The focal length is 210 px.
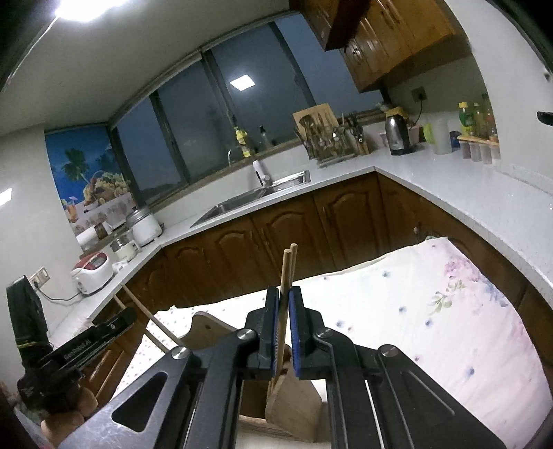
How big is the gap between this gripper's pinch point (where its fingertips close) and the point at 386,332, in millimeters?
234

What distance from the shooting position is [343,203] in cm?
109.6

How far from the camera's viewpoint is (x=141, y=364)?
0.371 meters

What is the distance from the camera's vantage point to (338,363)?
0.059m

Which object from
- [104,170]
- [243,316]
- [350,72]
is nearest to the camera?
[243,316]

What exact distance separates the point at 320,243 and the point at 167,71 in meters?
2.082

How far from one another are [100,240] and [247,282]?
129.1 centimetres

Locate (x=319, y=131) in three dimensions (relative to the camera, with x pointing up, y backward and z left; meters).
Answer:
(0.708, -1.293, -0.265)

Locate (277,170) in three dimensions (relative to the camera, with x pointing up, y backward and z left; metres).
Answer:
(0.504, -1.571, 0.024)

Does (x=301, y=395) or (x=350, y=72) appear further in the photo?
(x=350, y=72)

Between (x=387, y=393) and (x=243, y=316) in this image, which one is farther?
(x=243, y=316)

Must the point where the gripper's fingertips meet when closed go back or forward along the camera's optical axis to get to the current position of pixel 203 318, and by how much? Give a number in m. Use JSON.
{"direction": "forward", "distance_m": 0.047}

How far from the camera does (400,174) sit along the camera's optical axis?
712 mm

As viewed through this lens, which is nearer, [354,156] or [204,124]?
[354,156]

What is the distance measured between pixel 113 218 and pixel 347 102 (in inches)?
92.70

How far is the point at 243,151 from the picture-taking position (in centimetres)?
161.1

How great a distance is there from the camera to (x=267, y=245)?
1.240 meters

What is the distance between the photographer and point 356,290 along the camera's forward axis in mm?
370

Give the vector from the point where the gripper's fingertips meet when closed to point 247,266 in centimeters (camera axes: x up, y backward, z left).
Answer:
(-15.2, -118.1, 20.8)

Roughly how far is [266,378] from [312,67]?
1961mm

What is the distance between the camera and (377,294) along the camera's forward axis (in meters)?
0.339

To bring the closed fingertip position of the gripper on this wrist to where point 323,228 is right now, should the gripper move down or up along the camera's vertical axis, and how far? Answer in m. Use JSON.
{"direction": "up", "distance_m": 0.079}

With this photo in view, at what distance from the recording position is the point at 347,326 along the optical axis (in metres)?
0.311

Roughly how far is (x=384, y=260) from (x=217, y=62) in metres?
2.045

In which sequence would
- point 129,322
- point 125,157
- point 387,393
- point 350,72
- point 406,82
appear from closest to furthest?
1. point 387,393
2. point 129,322
3. point 406,82
4. point 350,72
5. point 125,157

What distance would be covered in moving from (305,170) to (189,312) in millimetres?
1306

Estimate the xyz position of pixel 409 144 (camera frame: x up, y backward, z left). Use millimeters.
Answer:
(500, -922, -702)
